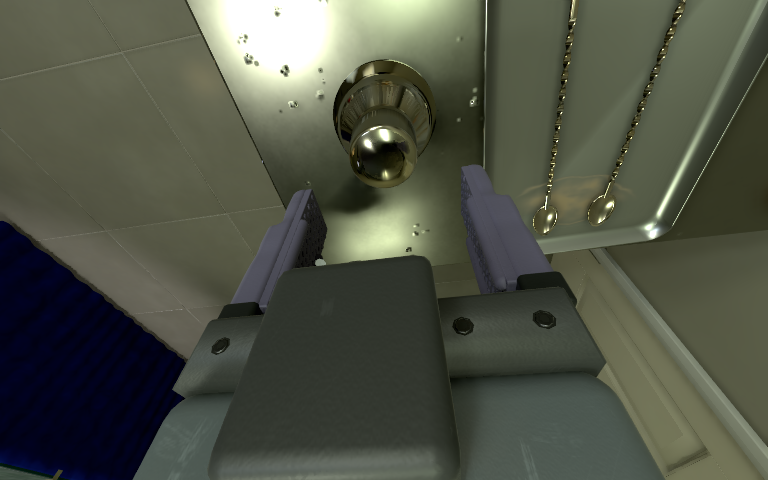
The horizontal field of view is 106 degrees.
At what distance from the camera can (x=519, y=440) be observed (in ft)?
0.160

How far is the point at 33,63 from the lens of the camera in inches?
35.25

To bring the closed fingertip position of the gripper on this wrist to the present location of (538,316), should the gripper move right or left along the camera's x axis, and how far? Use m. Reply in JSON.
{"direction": "right", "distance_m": 0.032}

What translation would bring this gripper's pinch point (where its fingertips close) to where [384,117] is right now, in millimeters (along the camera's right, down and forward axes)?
(-2, -55, 25)

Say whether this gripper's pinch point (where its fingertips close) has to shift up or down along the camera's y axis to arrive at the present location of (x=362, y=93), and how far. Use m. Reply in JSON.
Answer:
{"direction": "up", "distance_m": 0.082}

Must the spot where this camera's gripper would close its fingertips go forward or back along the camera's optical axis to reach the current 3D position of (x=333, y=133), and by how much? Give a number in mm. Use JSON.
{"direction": "forward", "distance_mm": 111}

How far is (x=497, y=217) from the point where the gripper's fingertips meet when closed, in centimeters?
6.4

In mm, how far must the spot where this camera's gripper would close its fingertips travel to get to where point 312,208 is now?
40

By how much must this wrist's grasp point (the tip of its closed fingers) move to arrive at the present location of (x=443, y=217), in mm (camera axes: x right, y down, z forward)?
(65, -4, 172)

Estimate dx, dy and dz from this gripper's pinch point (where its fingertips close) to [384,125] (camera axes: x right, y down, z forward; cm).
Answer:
(-0.2, -4.7, 1.8)

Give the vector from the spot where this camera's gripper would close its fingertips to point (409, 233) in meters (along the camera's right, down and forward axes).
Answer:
(0.028, 0.014, 0.188)

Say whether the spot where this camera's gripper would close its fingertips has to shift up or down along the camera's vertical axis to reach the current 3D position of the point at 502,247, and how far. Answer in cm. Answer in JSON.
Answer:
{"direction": "down", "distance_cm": 2.4}

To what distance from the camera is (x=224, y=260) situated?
1.452m

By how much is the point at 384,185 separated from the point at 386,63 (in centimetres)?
9.3

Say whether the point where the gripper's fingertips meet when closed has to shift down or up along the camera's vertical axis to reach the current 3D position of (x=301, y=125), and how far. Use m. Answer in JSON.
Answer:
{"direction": "up", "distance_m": 0.082}

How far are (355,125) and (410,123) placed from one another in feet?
0.123

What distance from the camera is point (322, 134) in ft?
0.880

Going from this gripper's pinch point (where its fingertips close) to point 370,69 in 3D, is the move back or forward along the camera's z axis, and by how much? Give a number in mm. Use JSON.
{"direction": "forward", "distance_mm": 54}

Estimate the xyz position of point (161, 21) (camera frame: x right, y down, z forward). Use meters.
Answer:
(-0.628, -0.616, 0.822)

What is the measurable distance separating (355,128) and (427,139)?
6.6cm
